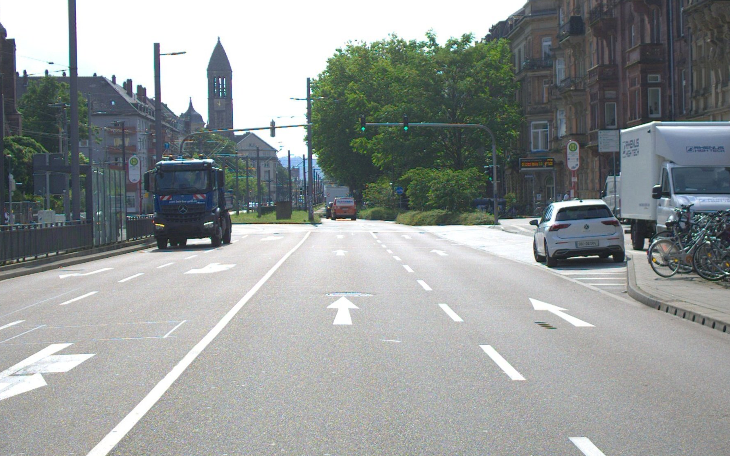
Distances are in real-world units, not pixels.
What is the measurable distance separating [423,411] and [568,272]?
1997 centimetres

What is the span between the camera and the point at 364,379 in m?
12.6

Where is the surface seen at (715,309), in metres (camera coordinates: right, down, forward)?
(4.86, 1.12, 19.47)

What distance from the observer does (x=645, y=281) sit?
25.3 meters

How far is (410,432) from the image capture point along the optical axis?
9.68 meters

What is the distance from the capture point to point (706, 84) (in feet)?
210

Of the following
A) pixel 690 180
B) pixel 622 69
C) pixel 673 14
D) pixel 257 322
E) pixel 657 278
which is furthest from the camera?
pixel 622 69

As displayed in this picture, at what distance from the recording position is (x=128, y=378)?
1273cm

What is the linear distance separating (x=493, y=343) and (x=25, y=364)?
5153 millimetres

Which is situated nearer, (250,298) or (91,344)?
(91,344)

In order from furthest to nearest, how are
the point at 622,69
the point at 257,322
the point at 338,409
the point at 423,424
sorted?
the point at 622,69, the point at 257,322, the point at 338,409, the point at 423,424

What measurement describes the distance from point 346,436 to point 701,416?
2.81 m

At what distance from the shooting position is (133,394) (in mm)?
11670

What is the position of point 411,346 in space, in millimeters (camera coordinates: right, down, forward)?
(520, 1316, 15708)

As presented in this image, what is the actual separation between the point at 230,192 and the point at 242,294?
3015 centimetres

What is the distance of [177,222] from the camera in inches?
2115

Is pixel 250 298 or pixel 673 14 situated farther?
pixel 673 14

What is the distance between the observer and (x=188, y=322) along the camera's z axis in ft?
60.6

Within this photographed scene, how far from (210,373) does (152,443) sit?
3.75m

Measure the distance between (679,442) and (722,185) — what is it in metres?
26.0

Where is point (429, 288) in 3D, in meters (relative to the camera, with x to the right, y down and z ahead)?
(1.17, 1.09, 25.28)

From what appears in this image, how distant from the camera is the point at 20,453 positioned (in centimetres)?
914
